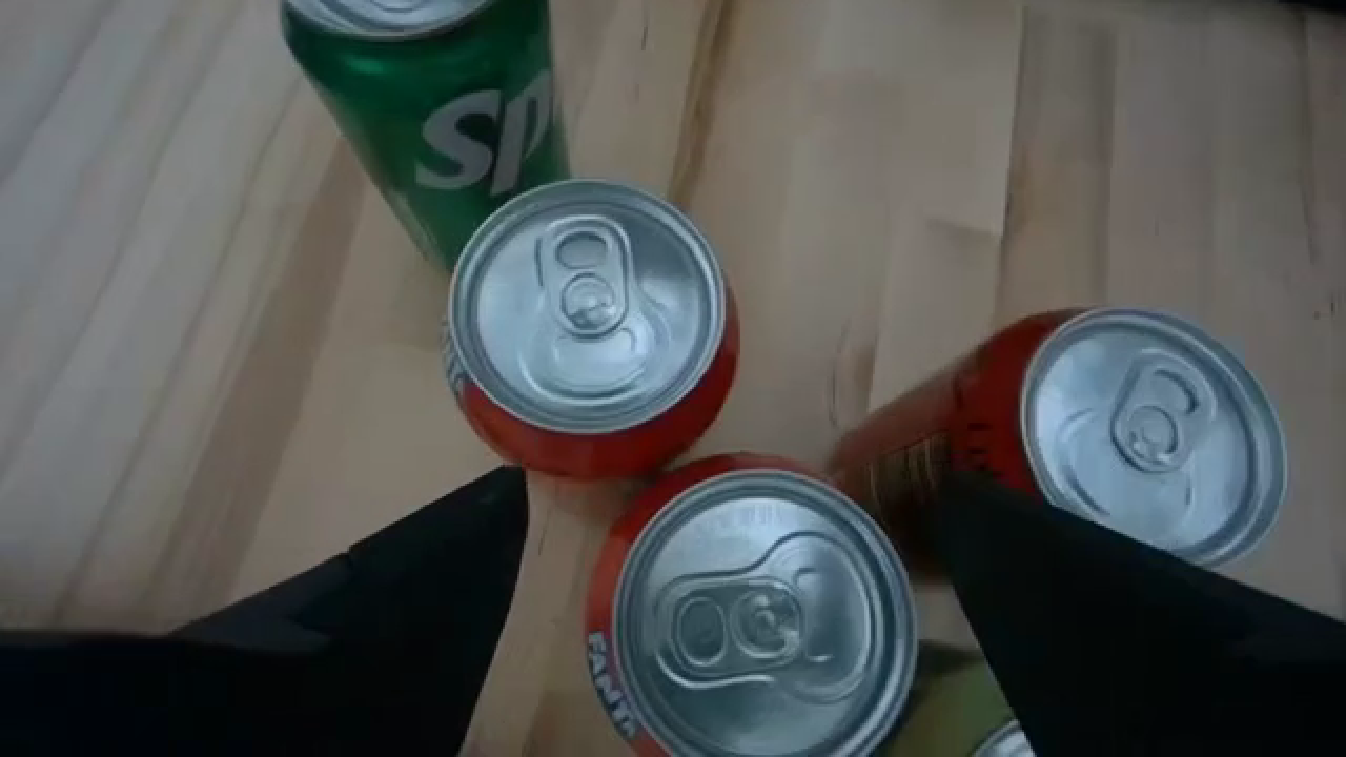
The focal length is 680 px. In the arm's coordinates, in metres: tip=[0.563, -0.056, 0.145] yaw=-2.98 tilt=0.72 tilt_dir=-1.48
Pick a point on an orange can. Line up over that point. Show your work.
Orange can: at (760, 610)
Spot straight below the gripper: (729, 520)
Gap right in the picture ≈ 0.005 m
Gap up in the picture ≈ -0.016 m
Picture right, in the arm's axes = (cos(yaw), sin(yaw)) = (cos(-2.98), sin(-2.98)) = (-0.987, -0.161)
Picture up, in the arm's axes = (-sin(yaw), cos(yaw)) = (0.161, -0.987)
Move = gap right · picture right + gap up · picture up = 0.005 · (-0.987, -0.161) + (-0.016) · (0.161, -0.987) = (-0.008, 0.015) m
New position = tip + move = (0.563, -0.056) + (-0.008, 0.015) = (0.555, -0.041) m
Length of the move = √((-0.008)² + 0.015²) = 0.017 m
Lined up before the move (within 0.02 m)? 0.017 < 0.02, so yes
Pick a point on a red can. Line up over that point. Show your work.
Red can: at (589, 326)
Spot straight below the gripper: (729, 520)
Gap right in the picture ≈ -0.026 m
Gap up in the picture ≈ 0.038 m
Picture right, in the arm's axes = (cos(yaw), sin(yaw)) = (cos(-2.98), sin(-2.98)) = (-0.987, -0.161)
Picture up, in the arm's axes = (-sin(yaw), cos(yaw)) = (0.161, -0.987)
Move = gap right · picture right + gap up · picture up = -0.026 · (-0.987, -0.161) + 0.038 · (0.161, -0.987) = (0.032, -0.033) m
New position = tip + move = (0.563, -0.056) + (0.032, -0.033) = (0.595, -0.089) m
Length of the move = √(0.032² + (-0.033)²) = 0.046 m
Lined up before the move (within 0.02 m)? 0.046 ≥ 0.02, so no
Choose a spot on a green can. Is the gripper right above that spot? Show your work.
Green can: at (432, 95)
Spot straight below the gripper: (729, 520)
Gap right in the picture ≈ -0.067 m
Gap up in the picture ≈ 0.102 m
Picture right, in the arm's axes = (cos(yaw), sin(yaw)) = (cos(-2.98), sin(-2.98)) = (-0.987, -0.161)
Picture up, in the arm's axes = (-sin(yaw), cos(yaw)) = (0.161, -0.987)
Move = gap right · picture right + gap up · picture up = -0.067 · (-0.987, -0.161) + 0.102 · (0.161, -0.987) = (0.083, -0.090) m
New position = tip + move = (0.563, -0.056) + (0.083, -0.090) = (0.646, -0.146) m
Length of the move = √(0.083² + (-0.090)²) = 0.122 m
Lined up (within 0.02 m)? 0.122 ≥ 0.02, so no
